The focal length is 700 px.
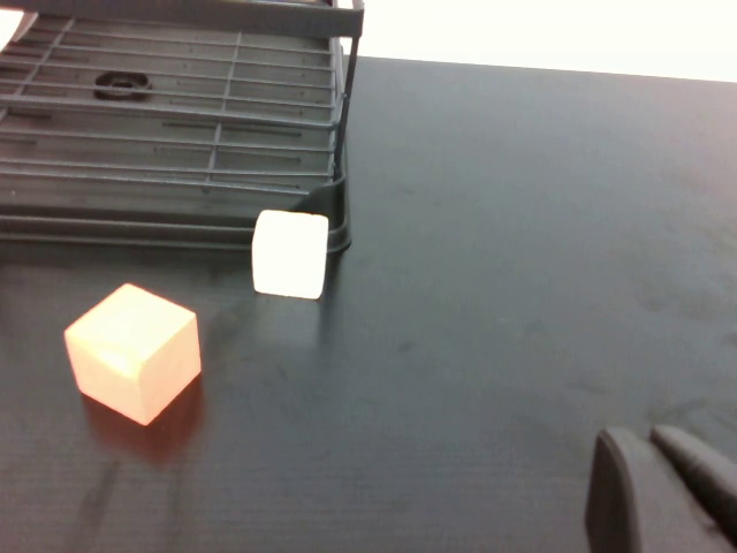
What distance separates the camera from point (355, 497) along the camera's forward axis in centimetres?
27.6

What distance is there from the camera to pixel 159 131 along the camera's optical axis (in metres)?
0.439

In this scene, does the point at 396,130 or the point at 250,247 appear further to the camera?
the point at 396,130

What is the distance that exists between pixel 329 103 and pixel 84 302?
0.814ft

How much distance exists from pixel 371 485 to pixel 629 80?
1.568 feet

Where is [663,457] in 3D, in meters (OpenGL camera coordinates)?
(0.043, -0.024, -0.102)

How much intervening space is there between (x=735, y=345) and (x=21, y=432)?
34.4cm

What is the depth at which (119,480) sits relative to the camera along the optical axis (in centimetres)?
26.8

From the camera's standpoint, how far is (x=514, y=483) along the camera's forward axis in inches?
11.42

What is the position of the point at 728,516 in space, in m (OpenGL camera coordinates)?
(0.046, -0.029, -0.090)

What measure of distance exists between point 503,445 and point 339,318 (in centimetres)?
10.1

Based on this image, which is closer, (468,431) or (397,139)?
(468,431)

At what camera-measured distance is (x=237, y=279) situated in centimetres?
36.0

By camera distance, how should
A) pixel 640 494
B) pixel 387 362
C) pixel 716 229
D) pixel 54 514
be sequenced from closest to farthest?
pixel 640 494 → pixel 54 514 → pixel 387 362 → pixel 716 229

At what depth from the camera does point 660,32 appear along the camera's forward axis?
2.086 ft

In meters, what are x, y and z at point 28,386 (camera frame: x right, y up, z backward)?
(-0.141, -0.040, -0.295)

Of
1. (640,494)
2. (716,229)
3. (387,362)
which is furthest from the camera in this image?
(716,229)

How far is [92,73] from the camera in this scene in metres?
0.495

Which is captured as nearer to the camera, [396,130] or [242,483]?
[242,483]

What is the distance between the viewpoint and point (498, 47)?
631mm

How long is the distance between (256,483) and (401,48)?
18.14 inches

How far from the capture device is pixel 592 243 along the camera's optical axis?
423 millimetres

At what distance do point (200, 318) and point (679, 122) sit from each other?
1.389 ft
